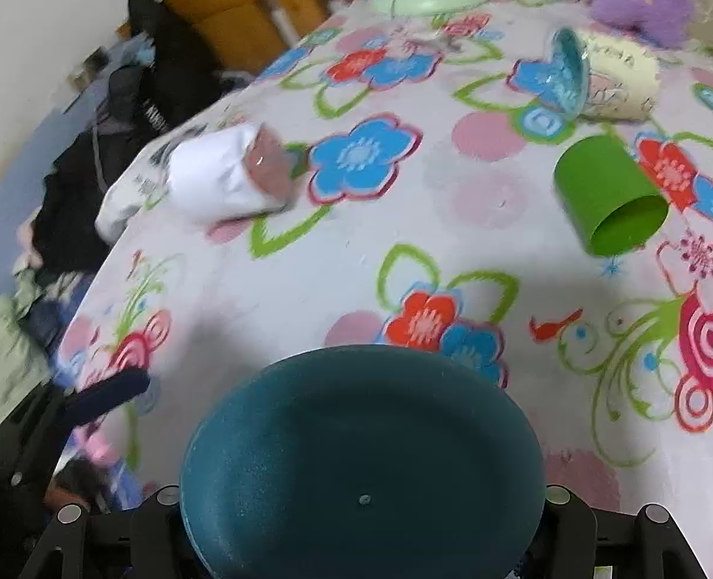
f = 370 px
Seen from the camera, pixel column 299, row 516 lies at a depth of 69 mm.
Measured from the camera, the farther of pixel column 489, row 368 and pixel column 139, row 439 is pixel column 139, row 439.
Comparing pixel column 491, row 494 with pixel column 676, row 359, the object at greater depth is pixel column 676, row 359.
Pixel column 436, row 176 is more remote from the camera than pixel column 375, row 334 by 35 mm.
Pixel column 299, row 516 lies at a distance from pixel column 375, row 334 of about 127 mm.
